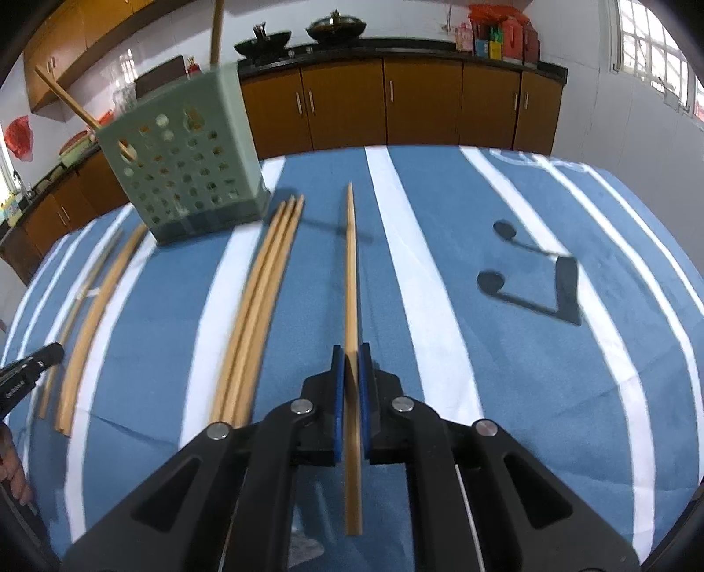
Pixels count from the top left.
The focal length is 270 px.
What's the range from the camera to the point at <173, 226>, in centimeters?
Estimated at 21.5 cm.

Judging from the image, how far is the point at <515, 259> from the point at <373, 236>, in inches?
Just about 4.3 in.

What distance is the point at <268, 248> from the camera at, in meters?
I'd estimate 0.194 m.

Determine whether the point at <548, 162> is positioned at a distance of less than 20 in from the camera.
Yes.

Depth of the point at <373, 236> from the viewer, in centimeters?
Depth: 20.1 cm.

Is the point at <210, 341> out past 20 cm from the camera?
No.

